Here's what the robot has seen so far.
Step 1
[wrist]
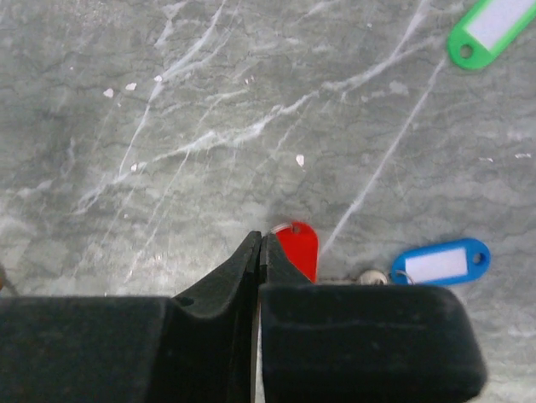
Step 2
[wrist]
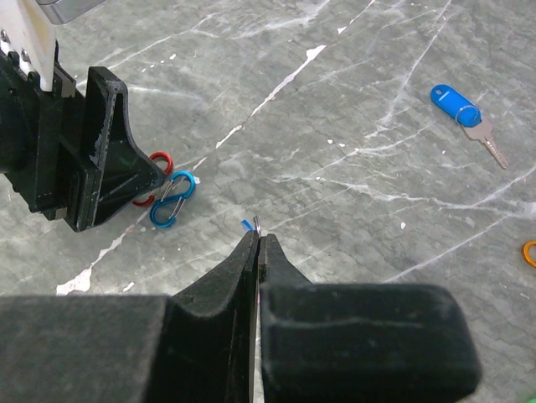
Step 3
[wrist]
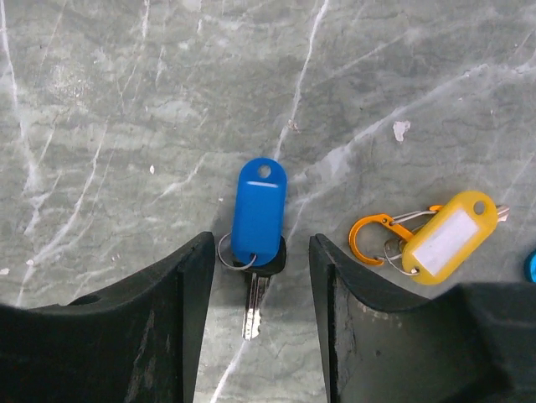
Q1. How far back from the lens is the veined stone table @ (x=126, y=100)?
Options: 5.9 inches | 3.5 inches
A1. 5.9 inches

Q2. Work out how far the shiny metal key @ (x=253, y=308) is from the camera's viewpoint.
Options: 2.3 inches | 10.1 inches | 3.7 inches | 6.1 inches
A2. 6.1 inches

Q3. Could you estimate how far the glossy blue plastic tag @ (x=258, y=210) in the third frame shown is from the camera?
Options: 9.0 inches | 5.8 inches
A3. 5.8 inches

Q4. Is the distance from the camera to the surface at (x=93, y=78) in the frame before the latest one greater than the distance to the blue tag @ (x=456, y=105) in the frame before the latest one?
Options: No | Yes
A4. No

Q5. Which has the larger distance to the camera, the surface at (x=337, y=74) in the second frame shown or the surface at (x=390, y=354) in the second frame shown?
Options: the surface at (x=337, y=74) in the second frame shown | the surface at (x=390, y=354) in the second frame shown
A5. the surface at (x=337, y=74) in the second frame shown

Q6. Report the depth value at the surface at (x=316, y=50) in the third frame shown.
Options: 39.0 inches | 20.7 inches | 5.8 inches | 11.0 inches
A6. 5.8 inches

